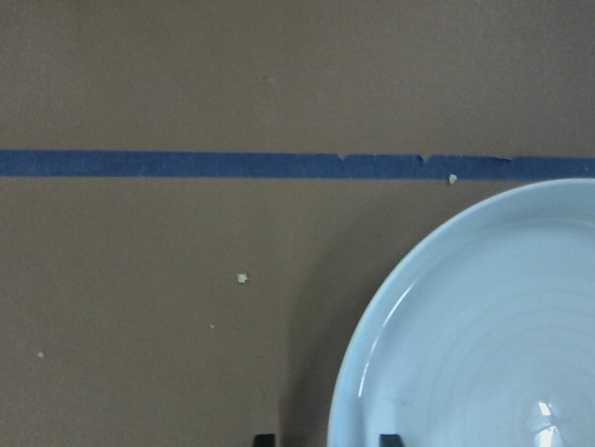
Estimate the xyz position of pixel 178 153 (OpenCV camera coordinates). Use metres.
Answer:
(-0.044, -0.027, 0.160)

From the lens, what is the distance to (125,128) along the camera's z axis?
6.26 inches

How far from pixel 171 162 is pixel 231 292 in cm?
5.3

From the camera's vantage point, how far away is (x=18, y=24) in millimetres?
157

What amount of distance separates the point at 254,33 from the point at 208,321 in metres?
0.109

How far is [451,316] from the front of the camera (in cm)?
16.4

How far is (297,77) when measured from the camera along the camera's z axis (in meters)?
0.165

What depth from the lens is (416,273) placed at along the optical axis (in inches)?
6.32

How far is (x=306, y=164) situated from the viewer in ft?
0.540

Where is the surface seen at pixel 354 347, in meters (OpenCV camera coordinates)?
(0.020, 0.043, 0.154)

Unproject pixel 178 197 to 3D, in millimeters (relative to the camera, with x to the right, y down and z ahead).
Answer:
(-44, -10, 160)

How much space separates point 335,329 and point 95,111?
0.120 metres

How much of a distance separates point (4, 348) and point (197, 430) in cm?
7.5

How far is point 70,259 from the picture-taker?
0.511 ft

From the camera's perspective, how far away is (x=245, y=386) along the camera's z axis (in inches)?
6.29

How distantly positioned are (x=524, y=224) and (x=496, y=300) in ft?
0.101

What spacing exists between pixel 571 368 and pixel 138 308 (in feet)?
0.548

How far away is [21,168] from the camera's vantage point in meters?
0.155
